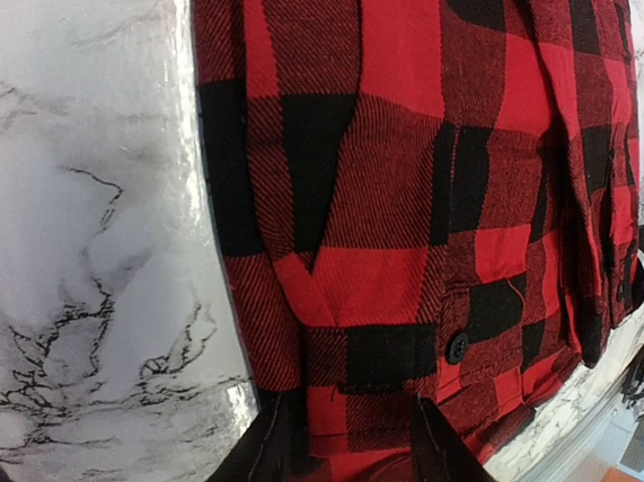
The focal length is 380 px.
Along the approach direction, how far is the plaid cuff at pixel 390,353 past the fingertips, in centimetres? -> 1.0 cm
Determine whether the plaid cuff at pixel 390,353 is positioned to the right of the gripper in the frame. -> yep
